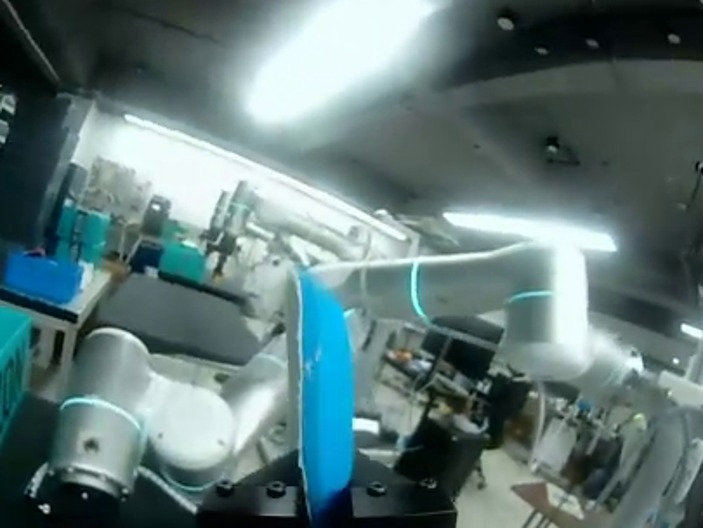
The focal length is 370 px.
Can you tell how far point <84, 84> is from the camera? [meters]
Approx. 4.037 m

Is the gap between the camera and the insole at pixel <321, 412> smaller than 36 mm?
No

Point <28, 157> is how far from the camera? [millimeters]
Approx. 1117 mm

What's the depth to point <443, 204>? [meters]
Approx. 6.231 m

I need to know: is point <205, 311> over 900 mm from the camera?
Yes

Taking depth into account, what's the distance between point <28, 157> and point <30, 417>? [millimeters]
Approx. 1381 mm

